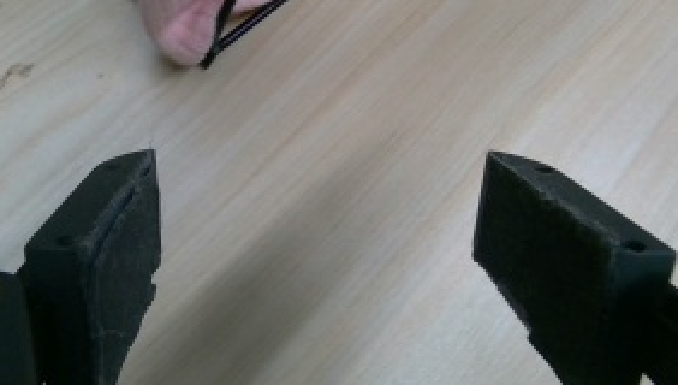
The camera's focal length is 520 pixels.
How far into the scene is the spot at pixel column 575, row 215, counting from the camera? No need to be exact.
8 cm
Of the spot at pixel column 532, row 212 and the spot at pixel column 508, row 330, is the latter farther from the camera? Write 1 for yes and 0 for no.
1
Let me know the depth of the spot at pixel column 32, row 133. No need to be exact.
14 cm
